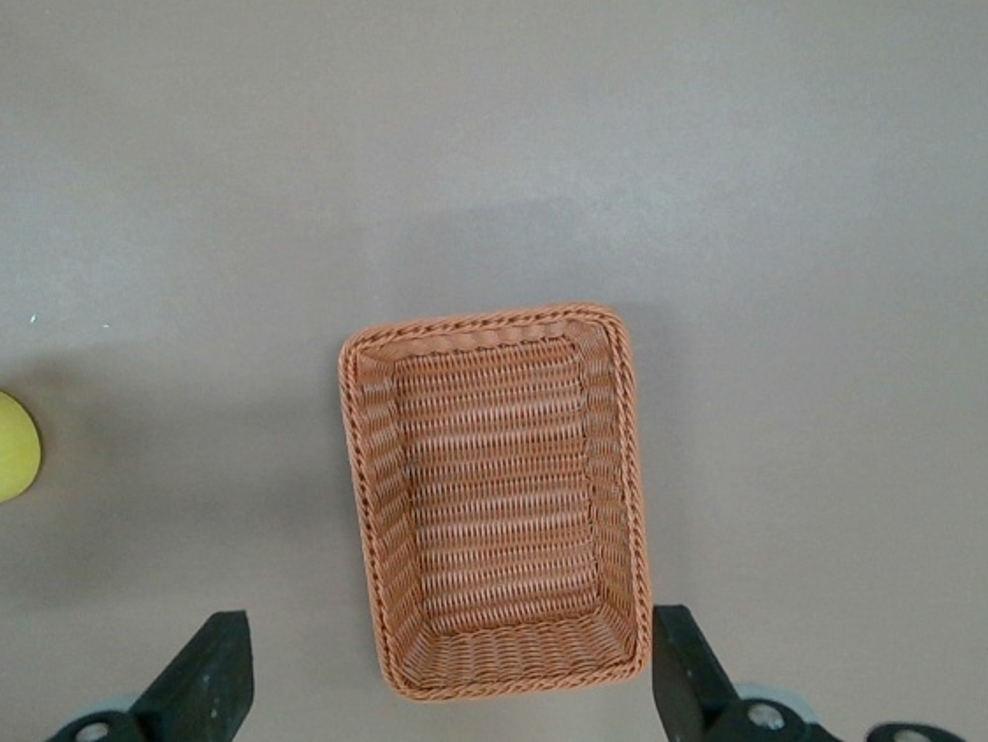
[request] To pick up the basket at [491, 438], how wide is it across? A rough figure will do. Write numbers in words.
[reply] Ten inches
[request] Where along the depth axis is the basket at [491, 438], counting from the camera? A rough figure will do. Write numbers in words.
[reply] Twenty-five inches
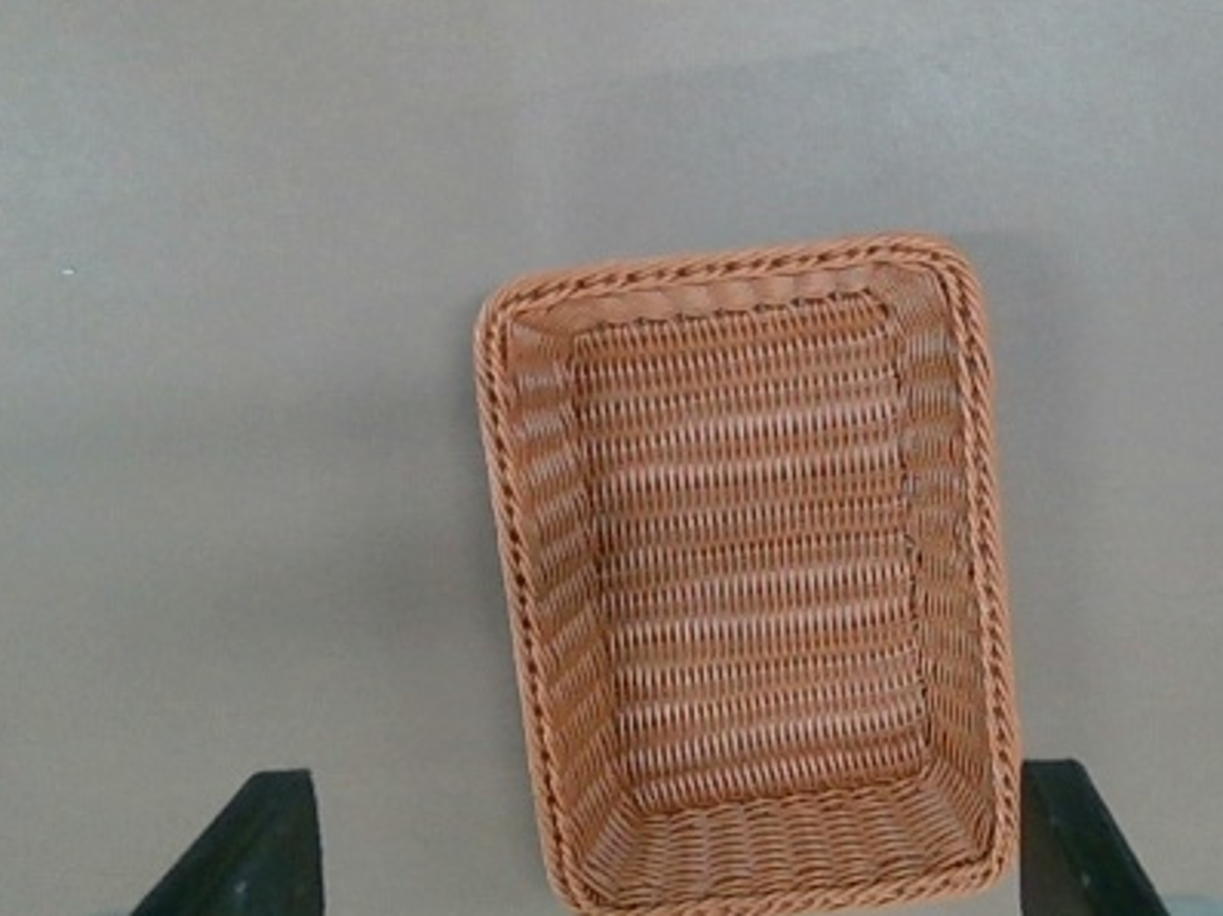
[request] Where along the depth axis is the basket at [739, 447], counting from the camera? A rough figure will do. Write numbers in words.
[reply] Twenty-five inches
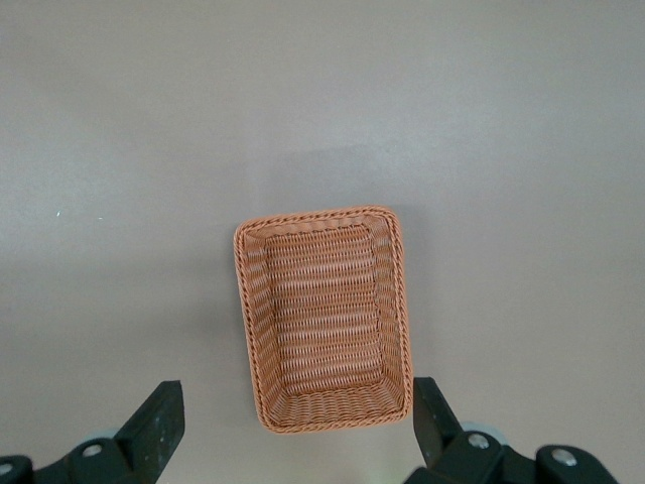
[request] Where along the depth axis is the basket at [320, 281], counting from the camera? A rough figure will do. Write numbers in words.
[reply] Twenty-five inches
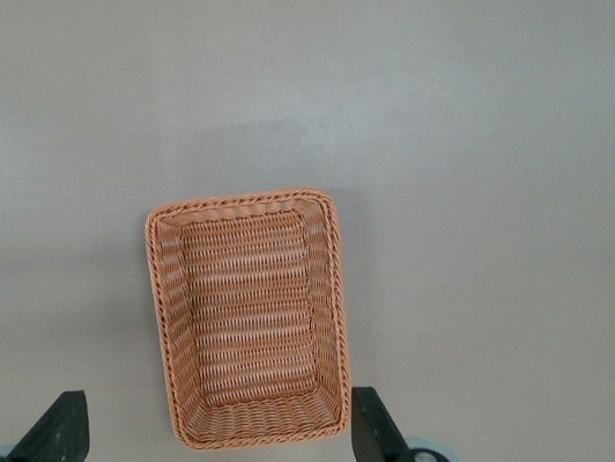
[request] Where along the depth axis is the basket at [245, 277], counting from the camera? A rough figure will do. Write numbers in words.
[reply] Twenty-five inches
